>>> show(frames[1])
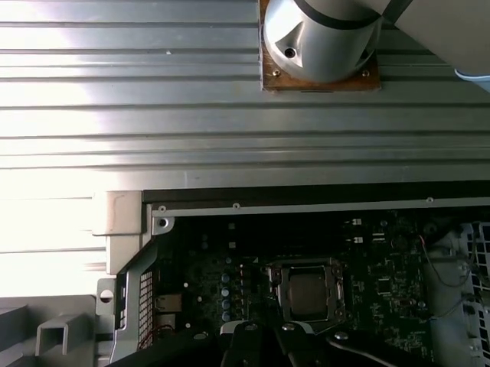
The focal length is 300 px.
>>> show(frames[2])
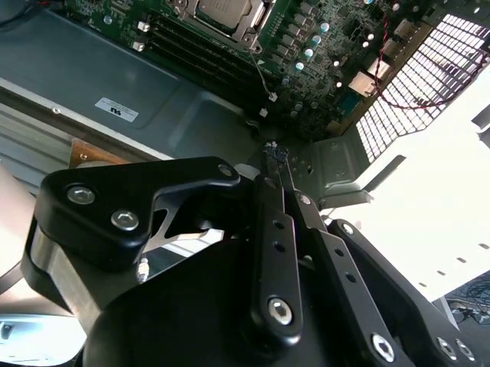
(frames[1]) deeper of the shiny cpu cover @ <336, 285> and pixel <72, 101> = pixel <72, 101>
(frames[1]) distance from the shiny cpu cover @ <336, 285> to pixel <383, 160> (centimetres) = 17.5
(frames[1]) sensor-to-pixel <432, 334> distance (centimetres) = 35.7
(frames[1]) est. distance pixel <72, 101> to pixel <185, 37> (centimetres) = 17.3
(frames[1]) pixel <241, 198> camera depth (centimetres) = 20.7
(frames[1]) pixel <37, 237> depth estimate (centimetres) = 36.5
